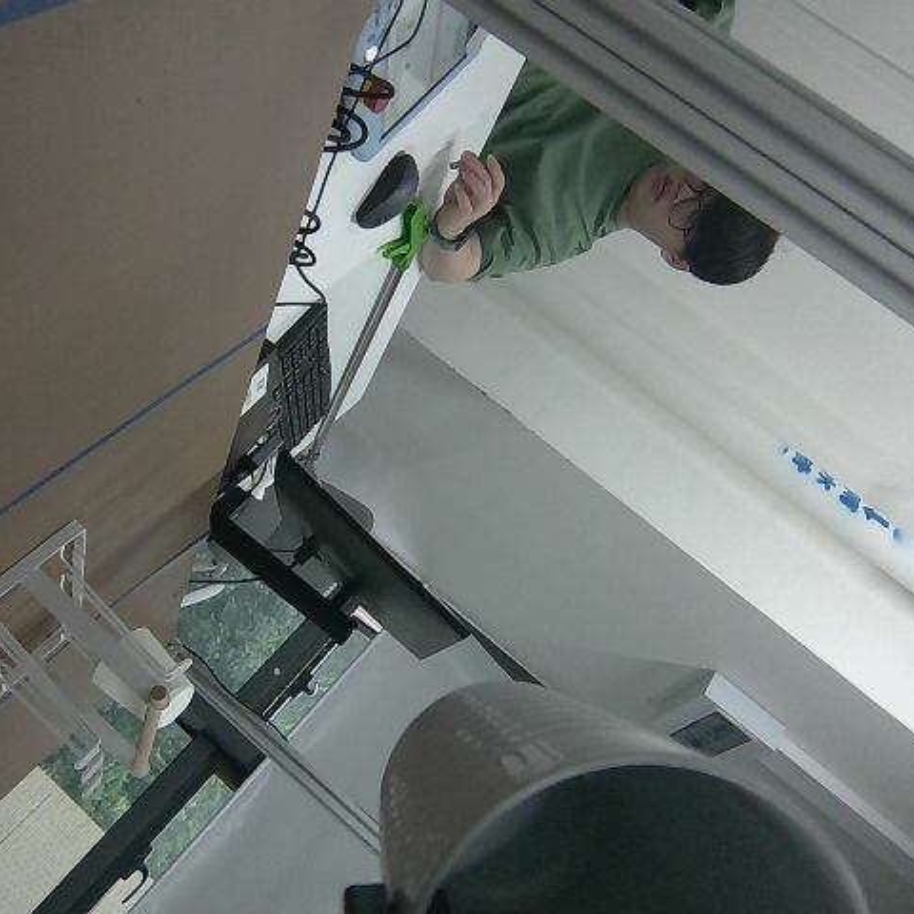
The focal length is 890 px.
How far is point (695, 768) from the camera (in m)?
0.184
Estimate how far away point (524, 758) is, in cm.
18.7
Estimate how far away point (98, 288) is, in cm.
56.5
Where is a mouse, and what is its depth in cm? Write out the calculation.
Pixel: (393, 191)
Opposite edges: (358, 223), (416, 165)
Span in pixels = sqrt((416 - 358)^2 + (223 - 165)^2) = 82 px
Actual span: about 10.3 cm
Depth = focal length * actual span / span in pixels = 890 * 10.3 / 82 = 111.8 cm
